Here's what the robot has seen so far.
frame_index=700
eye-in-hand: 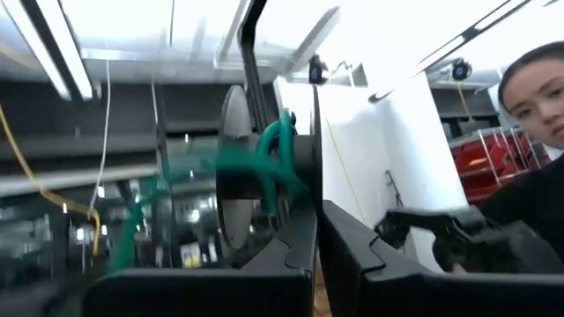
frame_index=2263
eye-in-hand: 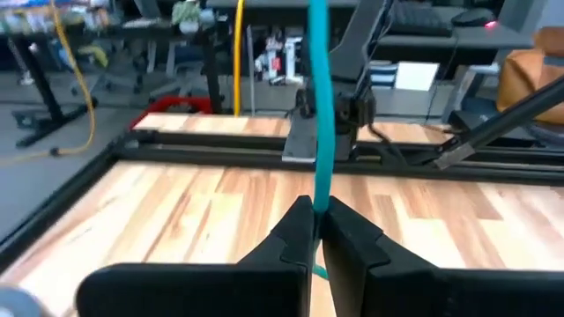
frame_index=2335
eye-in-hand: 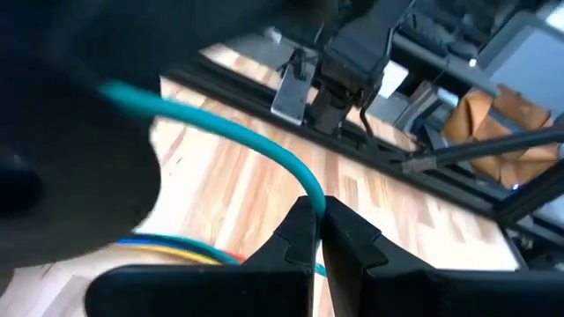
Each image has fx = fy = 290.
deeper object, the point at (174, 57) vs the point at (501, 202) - the point at (501, 202)
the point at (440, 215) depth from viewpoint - 1.5 feet
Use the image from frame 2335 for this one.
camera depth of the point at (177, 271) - 0.1 feet
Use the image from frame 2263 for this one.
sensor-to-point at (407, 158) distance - 1.4 feet
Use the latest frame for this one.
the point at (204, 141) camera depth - 1.2 feet
